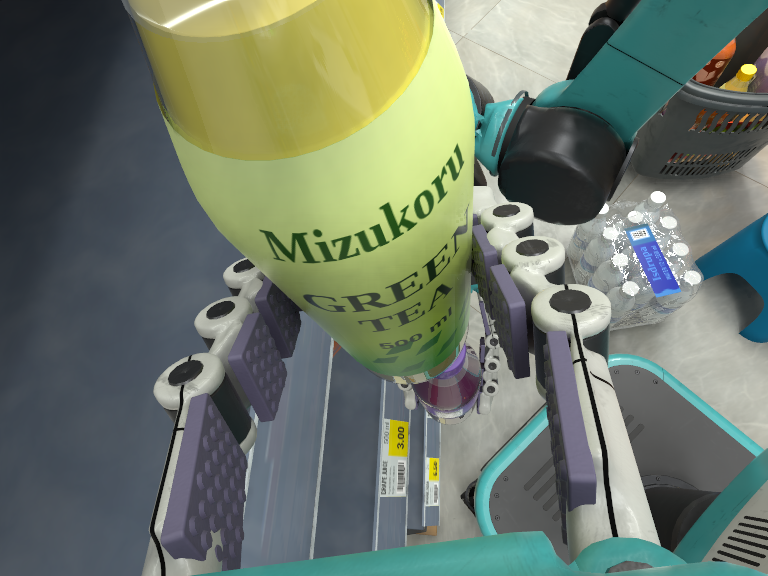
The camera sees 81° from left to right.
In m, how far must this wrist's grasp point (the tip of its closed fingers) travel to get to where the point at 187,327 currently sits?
0.214

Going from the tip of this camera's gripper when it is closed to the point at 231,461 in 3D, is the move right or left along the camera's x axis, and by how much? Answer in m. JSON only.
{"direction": "left", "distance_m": 0.030}

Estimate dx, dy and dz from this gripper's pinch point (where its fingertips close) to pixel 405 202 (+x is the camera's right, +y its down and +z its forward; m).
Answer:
(0.005, -0.005, -0.074)

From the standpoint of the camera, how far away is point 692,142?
1.057 metres

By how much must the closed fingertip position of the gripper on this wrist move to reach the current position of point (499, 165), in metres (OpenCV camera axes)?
(0.092, -0.087, 0.206)

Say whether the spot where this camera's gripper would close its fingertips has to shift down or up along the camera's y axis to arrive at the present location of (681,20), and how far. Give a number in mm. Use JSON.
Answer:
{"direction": "up", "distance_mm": 132}

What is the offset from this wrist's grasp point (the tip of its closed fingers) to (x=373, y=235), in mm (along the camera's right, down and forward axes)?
(-1, 0, -72)

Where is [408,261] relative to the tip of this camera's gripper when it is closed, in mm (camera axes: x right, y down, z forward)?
(6, 4, -59)

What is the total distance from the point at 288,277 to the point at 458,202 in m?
0.037

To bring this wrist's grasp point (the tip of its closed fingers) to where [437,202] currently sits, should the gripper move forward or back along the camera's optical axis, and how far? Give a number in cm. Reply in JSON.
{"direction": "back", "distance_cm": 6.8}

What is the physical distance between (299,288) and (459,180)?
0.040 metres

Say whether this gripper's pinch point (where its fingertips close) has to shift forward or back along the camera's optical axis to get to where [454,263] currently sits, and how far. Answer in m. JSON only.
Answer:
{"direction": "back", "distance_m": 0.038}

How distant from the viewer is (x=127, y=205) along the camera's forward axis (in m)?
0.362

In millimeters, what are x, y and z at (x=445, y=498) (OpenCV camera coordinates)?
(144, 494, 1058)

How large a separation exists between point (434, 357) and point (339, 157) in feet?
0.386

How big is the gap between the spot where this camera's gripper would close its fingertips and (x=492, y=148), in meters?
0.233

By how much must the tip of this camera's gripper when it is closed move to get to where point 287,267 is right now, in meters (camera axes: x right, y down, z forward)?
(-0.017, 0.006, -0.065)

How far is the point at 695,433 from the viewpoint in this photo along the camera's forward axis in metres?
0.813

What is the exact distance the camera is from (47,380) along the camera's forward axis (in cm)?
31.5

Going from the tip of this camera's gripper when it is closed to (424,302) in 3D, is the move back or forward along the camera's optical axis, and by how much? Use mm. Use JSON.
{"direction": "back", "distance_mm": 35}
